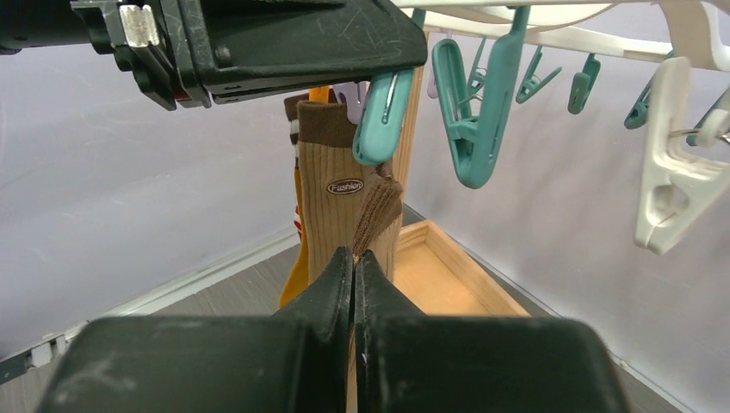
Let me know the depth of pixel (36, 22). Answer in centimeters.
roughly 9.9 centimeters

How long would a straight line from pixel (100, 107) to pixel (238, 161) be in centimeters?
roughly 21.2 centimeters

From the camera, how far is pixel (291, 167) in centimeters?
roughly 71.5 centimeters

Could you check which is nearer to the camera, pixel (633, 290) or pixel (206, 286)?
pixel (633, 290)

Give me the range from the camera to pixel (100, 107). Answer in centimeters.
roughly 46.6 centimeters

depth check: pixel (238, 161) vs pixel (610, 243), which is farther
pixel (238, 161)

